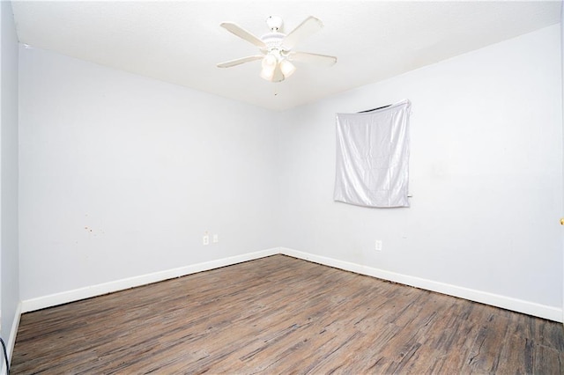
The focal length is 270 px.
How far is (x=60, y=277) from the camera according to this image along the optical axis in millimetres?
2539

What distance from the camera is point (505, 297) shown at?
240cm

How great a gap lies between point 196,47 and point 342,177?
2275 mm

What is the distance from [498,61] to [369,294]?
2.51 m

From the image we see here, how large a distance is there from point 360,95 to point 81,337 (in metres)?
3.69

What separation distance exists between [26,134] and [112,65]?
103 centimetres

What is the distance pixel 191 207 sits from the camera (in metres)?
3.48

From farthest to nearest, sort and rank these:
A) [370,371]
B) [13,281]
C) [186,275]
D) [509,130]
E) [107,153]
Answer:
[186,275], [107,153], [509,130], [13,281], [370,371]

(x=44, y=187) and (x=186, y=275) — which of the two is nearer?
(x=44, y=187)

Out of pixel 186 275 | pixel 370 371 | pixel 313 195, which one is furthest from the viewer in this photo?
pixel 313 195

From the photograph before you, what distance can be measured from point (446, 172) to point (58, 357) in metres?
3.51

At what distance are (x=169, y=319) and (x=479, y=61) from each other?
364 cm

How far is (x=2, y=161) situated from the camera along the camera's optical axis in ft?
5.25

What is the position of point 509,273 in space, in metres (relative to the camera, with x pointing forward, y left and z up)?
(2.39, -2.02, -0.76)

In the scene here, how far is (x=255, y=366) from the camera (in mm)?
1647

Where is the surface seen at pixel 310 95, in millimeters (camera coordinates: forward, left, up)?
(3787, -403, 1296)

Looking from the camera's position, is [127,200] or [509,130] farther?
[127,200]

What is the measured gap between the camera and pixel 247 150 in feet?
13.5

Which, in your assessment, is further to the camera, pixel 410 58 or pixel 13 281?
pixel 410 58

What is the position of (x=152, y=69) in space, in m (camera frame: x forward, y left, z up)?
(2.93, 1.41, 1.28)

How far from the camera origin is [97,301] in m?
2.60

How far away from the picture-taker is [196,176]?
11.6 ft

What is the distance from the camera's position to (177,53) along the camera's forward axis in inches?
101
